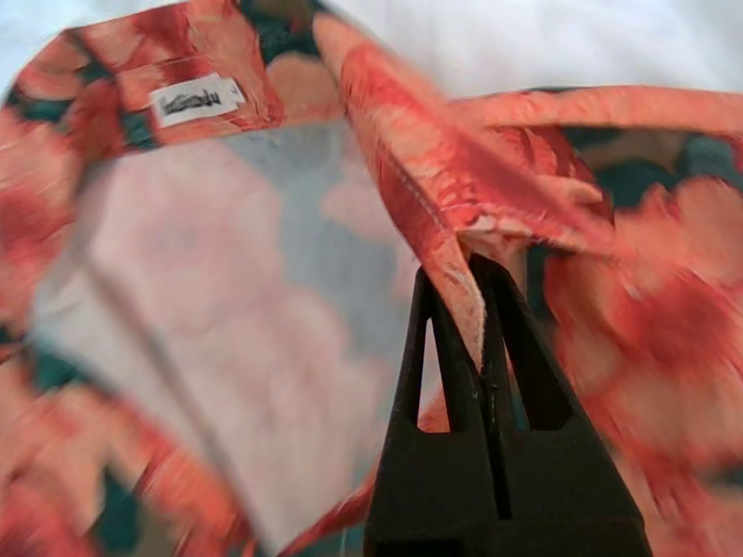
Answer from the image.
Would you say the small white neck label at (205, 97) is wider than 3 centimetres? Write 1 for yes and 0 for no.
0
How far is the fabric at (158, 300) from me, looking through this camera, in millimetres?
approximately 230 millimetres
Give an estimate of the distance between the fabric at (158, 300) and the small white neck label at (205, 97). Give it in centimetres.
approximately 10 centimetres
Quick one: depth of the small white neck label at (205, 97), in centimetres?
approximately 24 centimetres
